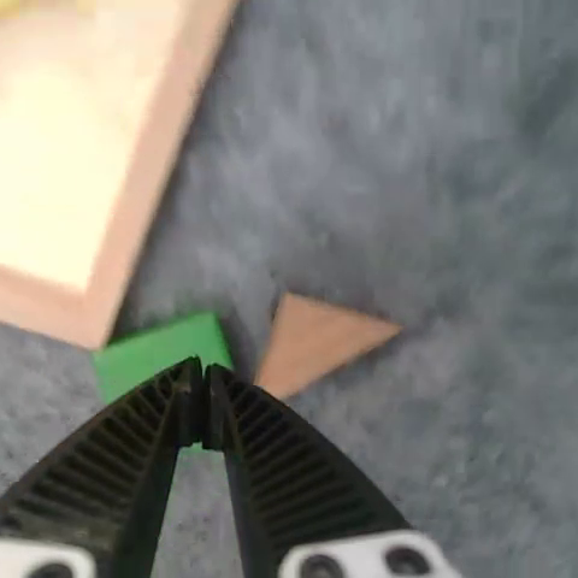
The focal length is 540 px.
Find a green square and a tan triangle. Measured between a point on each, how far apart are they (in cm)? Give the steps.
Green square: at (128, 361), depth ≈ 14.7 cm
Tan triangle: at (318, 336), depth ≈ 14.8 cm
Difference in the image plane ≈ 5.2 cm
Depth difference = 14.8 - 14.7 = 0.1 cm
Distance = √(difference in the image plane² + depth difference²) = √(5.2² + 0.1²) = 5.2 cm
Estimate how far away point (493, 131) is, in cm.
14.3
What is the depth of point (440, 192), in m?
0.147
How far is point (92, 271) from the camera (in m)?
0.143
